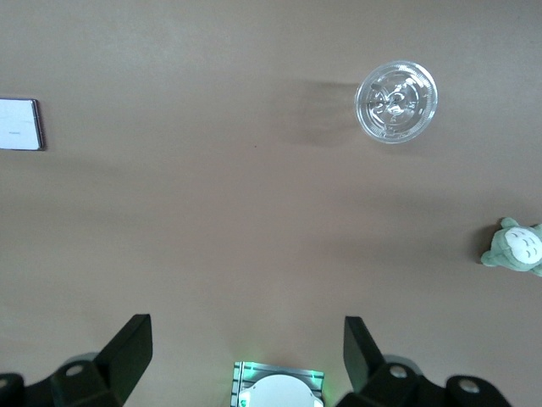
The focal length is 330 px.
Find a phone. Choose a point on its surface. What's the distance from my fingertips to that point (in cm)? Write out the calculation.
Where the fingertips would meet: at (251, 324), depth ≈ 16.4 cm
Phone: at (19, 124), depth ≈ 55.9 cm
Ahead = object depth − fingertip depth = 55.9 − 16.4 = 39.5 cm
Right of the fingertips ≈ -42.6 cm
Down from the fingertips ≈ -19.9 cm
Total distance = √(ahead² + right² + down²) = √(39.5² + (-42.6)² + (-19.9)²) = 61.4 cm
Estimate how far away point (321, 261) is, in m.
0.628
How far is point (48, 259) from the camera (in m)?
0.655
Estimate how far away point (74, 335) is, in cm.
70.9
